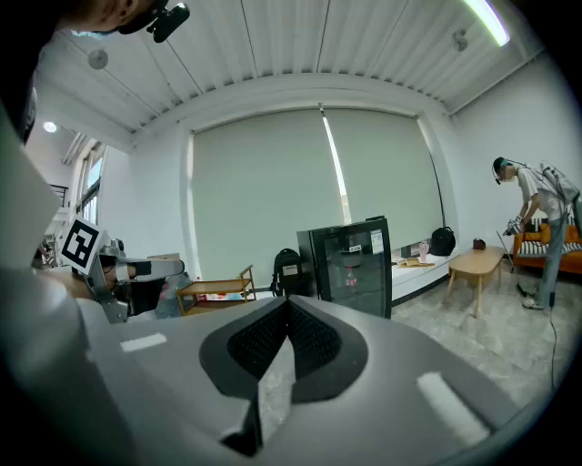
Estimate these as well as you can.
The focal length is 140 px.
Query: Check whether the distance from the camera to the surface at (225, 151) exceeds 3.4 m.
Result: No
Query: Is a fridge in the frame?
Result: Yes
